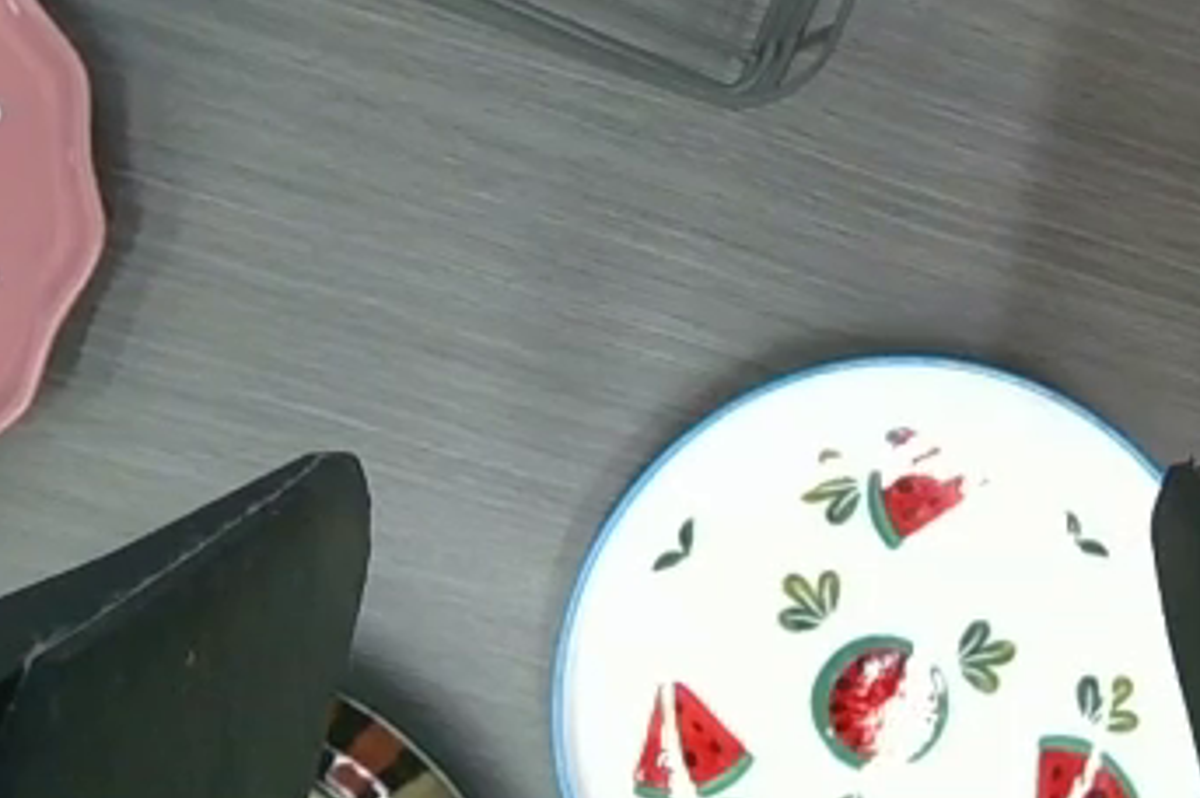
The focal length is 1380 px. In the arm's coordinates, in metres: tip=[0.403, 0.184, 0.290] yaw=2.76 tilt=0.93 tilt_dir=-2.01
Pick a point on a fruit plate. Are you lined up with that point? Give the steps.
Fruit plate: pixel (879, 701)
Where the gripper would land if lowered straight down: (696, 424)
Error right in the picture: about 0.057 m
Error up in the picture: about -0.084 m
Picture right, in the arm's axes = (cos(yaw), sin(yaw)) = (cos(2.76), sin(2.76)) = (-0.928, 0.372)
Picture up, in the arm's axes = (-sin(yaw), cos(yaw)) = (-0.372, -0.928)
Move = error right * picture right + error up * picture up = 0.057 * (-0.928, 0.372) + (-0.084) * (-0.372, -0.928) = (-0.022, 0.099) m
New position = tip + move = (0.403, 0.184) + (-0.022, 0.099) = (0.381, 0.283) m
Distance to move = sqrt((-0.022)^2 + 0.099^2) = 0.101 m
Lined up (within 0.02 m)? 0.101 >= 0.02, so no
